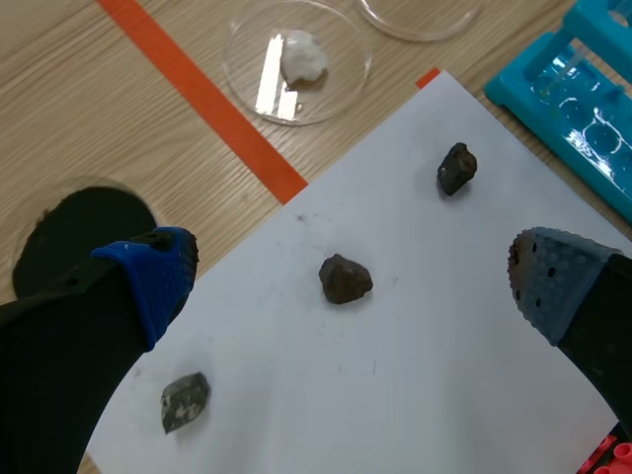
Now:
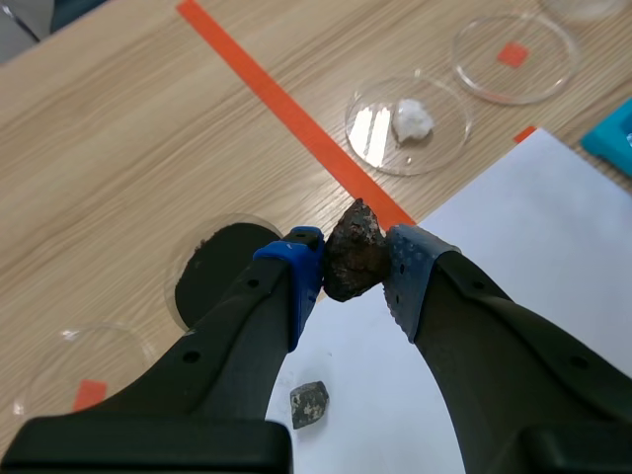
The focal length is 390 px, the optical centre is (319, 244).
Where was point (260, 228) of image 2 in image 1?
[121, 193]
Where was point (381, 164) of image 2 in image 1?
[268, 111]
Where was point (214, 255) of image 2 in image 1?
[62, 229]
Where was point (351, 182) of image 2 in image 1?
[231, 133]
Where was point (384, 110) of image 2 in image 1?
[271, 42]
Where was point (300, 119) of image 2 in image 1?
[168, 52]
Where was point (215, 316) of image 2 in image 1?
on the gripper
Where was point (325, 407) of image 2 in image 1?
[205, 401]
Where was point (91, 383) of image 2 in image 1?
out of view
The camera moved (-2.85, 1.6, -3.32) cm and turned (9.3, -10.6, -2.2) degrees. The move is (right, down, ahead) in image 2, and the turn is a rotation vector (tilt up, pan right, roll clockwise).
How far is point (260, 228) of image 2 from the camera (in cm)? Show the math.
Match in image 1: (121, 193)
Lens distortion: small
Without the rotation = (121, 193) rotated by (-9.3, 10.6, 2.2) degrees = (207, 252)
Shift in x = 207 - 260 = -53 px
Pixels from centre = 207 - 319 = -112 px
Depth = (focal length × move right - pixels from centre × move ahead) / shift = (390 × (-2.85) - (-112) × (-3.32)) / (-53) = (-1111.5 - 371.84) / (-53) = -1483.34 / (-53) = 28.0 cm
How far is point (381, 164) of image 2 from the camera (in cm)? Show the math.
Match in image 1: (268, 111)
Lens distortion: small
Without the rotation = (268, 111) rotated by (-9.3, 10.6, 2.2) degrees = (345, 179)
Shift in x = 345 - 381 = -36 px
Pixels from centre = 345 - 319 = 26 px
Depth = (focal length × move right - pixels from centre × move ahead) / shift = (390 × (-2.85) - 26 × (-3.32)) / (-36) = (-1111.5 - (-86.32)) / (-36) = -1025.18 / (-36) = 28.5 cm
